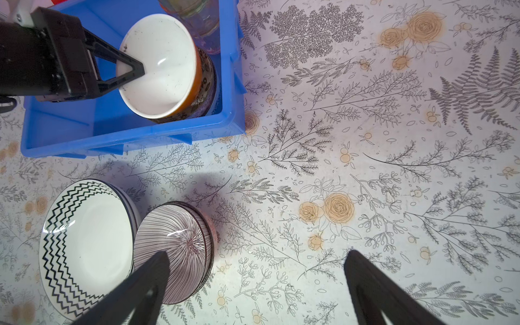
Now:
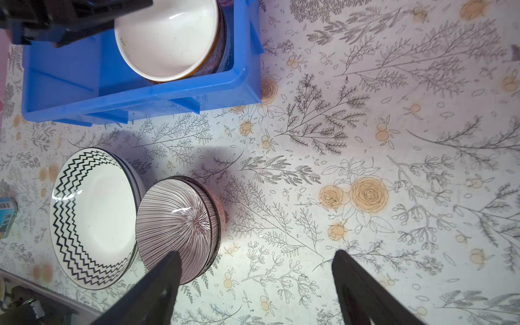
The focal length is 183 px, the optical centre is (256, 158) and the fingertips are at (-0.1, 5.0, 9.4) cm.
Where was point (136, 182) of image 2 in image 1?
[132, 210]
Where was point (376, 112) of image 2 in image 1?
[339, 139]
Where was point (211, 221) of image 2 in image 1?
[205, 240]
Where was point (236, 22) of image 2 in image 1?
[223, 73]
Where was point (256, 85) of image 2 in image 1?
[241, 120]
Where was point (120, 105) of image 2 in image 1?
[122, 141]
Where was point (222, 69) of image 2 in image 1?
[212, 109]
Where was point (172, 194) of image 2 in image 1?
[168, 218]
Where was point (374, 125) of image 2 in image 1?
[338, 150]
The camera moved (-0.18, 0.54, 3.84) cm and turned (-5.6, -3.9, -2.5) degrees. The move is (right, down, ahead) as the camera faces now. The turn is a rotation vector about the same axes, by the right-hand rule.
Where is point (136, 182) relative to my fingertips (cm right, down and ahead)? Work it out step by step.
Match in image 1: (132, 210)
Lens distortion: small
With the camera's turn undone = (132, 210) rotated by (5.6, 3.9, 2.5) degrees = (150, 185)
Parallax in x = 150 - 136 = 14 px
Pixels from centre = 150 - 256 = -106 px
Depth = (focal length * move right - pixels from centre * move ahead) / parallax = (183 * (-0.18) - (-106) * 3.84) / 14 = (-32.94 - (-407.04)) / 14 = 374.1 / 14 = 26.7 cm
Right of the camera = (x - centre x) * depth / focal length = (136 - 256) * 26.7 / 183 = -17.5 cm
Down from the camera = (y - centre y) * depth / focal length = (182 - 158) * 26.7 / 183 = 3.5 cm
From the fingertips = (right, down, depth) - fingertips = (-17.5, 3.5, 26.7) - (-0.1, 5.0, 9.4) = (-17.4, -1.5, 17.3) cm
Between the fingers? no
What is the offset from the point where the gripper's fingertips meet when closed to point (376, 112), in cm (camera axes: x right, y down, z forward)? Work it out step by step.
Match in image 1: (339, 139)
Lens distortion: small
With the camera's turn undone = (339, 139) rotated by (5.6, 3.9, 2.5) degrees = (357, 124)
Parallax in x = 357 - 376 = -19 px
Pixels from centre = 357 - 256 = 101 px
Depth = (focal length * move right - pixels from centre * move ahead) / parallax = (183 * (-0.18) - 101 * 3.84) / (-19) = (-32.94 - 387.84) / (-19) = -420.78 / (-19) = 22.1 cm
Right of the camera ~ 14.5 cm
Down from the camera ~ -5.2 cm
From the fingertips = (right, down, depth) - fingertips = (14.5, -5.2, 22.1) - (-0.1, 5.0, 9.4) = (14.6, -10.2, 12.7) cm
Between the fingers? no
